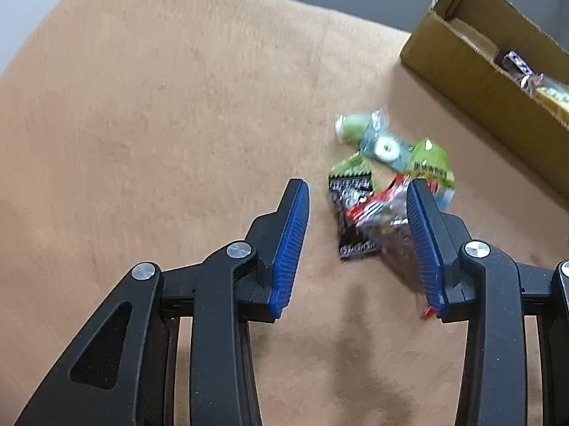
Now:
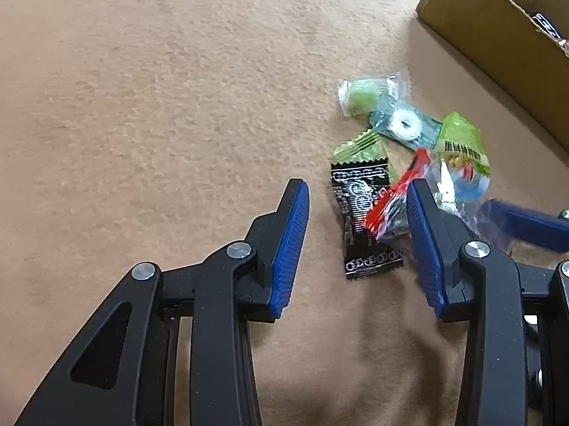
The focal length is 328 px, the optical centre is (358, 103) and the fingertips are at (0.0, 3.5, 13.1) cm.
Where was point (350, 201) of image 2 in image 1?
[342, 203]
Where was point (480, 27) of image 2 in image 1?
[452, 70]
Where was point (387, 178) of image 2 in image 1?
[370, 187]
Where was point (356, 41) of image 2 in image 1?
[350, 84]
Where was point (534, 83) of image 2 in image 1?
[498, 114]
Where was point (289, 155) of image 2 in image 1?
[299, 170]
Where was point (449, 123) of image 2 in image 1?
[420, 147]
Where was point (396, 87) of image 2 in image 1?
[379, 120]
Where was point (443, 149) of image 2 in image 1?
[413, 168]
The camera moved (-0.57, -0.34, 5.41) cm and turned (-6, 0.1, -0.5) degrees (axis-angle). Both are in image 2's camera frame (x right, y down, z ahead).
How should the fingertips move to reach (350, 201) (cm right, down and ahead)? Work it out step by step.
In image 1: (342, 203)
Lens distortion: small
With the camera's turn undone = (342, 203) rotated by (6, -0.1, 0.5) degrees = (341, 166)
Disparity in y = 166 - 201 = -35 px
Pixels from centre = 166 - 103 = 63 px
Depth = (focal length × move down - pixels from centre × move ahead) / disparity = (328 × (-0.34) - 63 × 5.41) / (-35) = (-111.52 - 340.83) / (-35) = -452.35 / (-35) = 12.9 cm
Right of the camera = (x - centre x) × depth / focal length = (350 - 358) × 12.9 / 328 = -0.3 cm
Down from the camera = (y - centre y) × depth / focal length = (201 - 103) × 12.9 / 328 = 3.9 cm
Offset = (right, down, depth) - fingertips = (-0.3, 3.9, 12.9) - (0.0, 3.5, 13.1) = (-0.3, 0.4, -0.2) cm
Would closing now pinch that exact spot? yes
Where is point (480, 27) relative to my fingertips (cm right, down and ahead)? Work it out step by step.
In image 1: (452, 70)
Lens distortion: too large to triangulate
Depth ≈ 21.4 cm
Right of the camera ≈ 8.6 cm
Down from the camera ≈ -5.3 cm
Offset = (right, down, depth) - fingertips = (8.6, -5.3, 21.4) - (0.0, 3.5, 13.1) = (8.6, -8.8, 8.3) cm
Would closing now pinch that exact spot? no
